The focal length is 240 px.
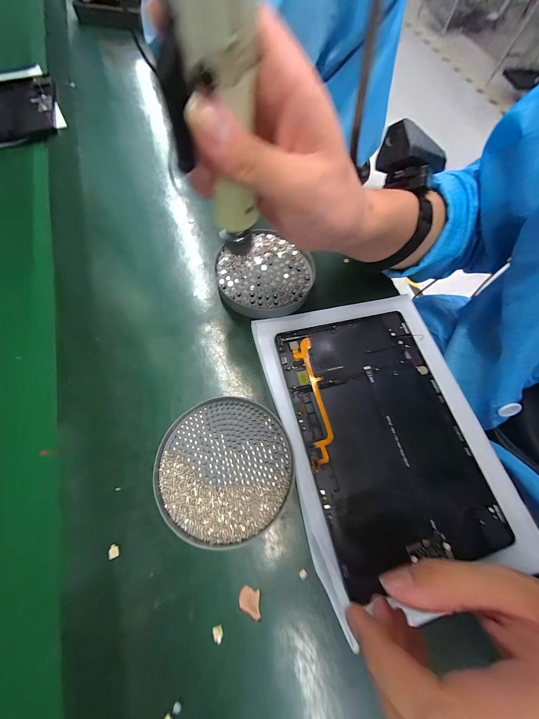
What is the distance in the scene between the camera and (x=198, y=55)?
0.100m

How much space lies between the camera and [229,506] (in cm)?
19.6

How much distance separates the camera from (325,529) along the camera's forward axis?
0.659ft

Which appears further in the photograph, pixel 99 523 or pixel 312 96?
pixel 99 523

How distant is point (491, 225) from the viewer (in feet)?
0.792

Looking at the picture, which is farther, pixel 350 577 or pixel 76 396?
pixel 76 396

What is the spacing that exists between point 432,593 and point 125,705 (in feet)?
0.693

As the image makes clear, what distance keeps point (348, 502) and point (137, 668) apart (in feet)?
0.616

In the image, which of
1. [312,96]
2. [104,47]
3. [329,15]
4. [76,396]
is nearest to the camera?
[312,96]

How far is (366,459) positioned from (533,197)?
263mm

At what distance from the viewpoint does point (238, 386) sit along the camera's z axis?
0.799ft

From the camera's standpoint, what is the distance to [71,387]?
226mm

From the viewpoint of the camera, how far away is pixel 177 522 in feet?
0.618

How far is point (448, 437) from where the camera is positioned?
0.238m

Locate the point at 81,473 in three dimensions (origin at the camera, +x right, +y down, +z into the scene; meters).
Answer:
(-0.163, 0.098, 0.209)

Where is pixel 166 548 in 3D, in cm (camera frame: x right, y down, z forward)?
(-8.1, 14.9, 19.0)

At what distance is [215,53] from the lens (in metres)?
0.101

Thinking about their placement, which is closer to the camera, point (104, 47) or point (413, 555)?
point (413, 555)

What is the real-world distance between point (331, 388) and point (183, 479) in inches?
6.23

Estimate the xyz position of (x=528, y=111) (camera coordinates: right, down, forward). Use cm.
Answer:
(20.2, -19.4, 18.8)

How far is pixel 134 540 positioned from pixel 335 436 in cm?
18.9

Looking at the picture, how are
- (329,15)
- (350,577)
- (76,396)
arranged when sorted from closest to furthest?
(350,577)
(76,396)
(329,15)

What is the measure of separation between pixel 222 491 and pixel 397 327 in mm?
250
